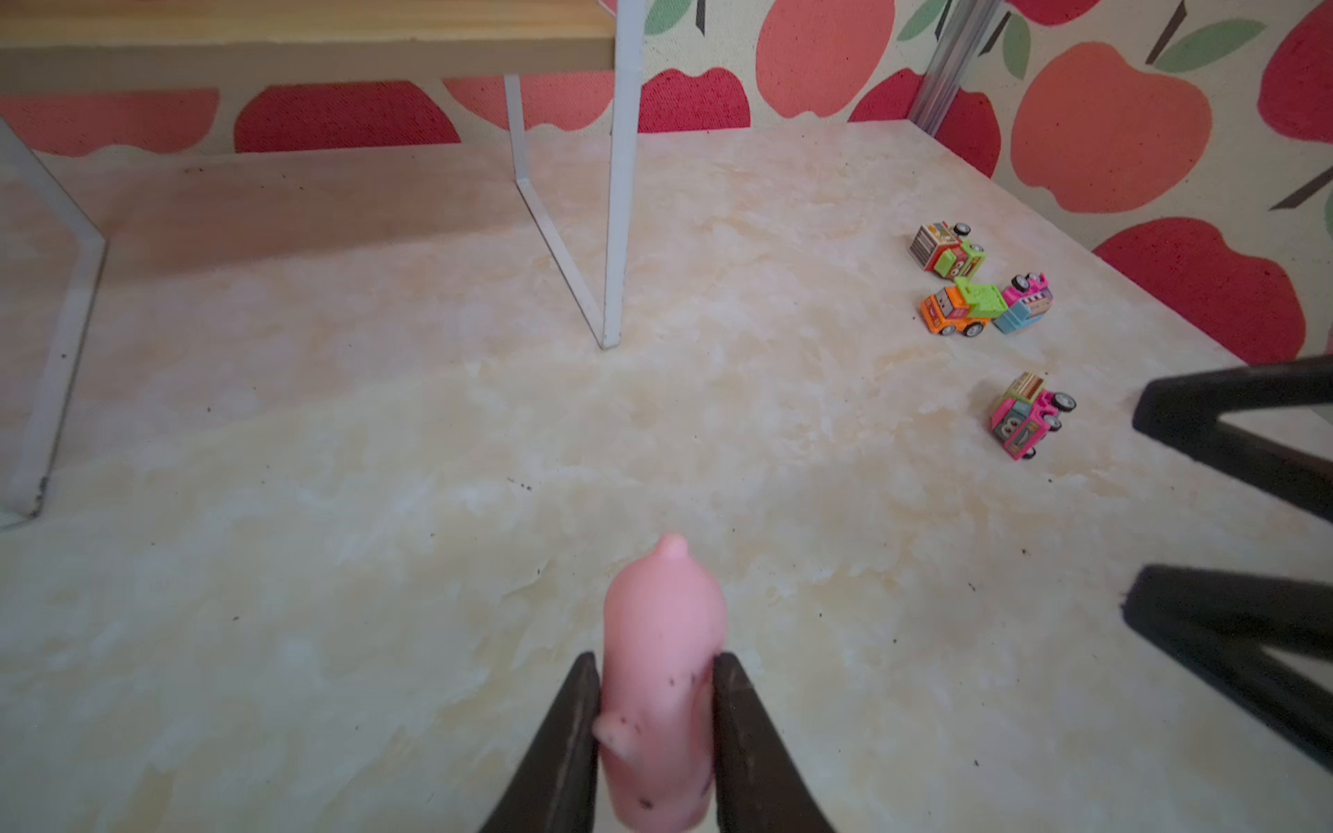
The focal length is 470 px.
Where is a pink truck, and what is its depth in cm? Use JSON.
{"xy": [1025, 418], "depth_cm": 28.7}
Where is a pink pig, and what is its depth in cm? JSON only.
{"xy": [664, 611], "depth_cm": 8.9}
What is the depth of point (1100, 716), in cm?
21.4
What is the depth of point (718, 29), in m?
0.489
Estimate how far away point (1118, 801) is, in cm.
19.5
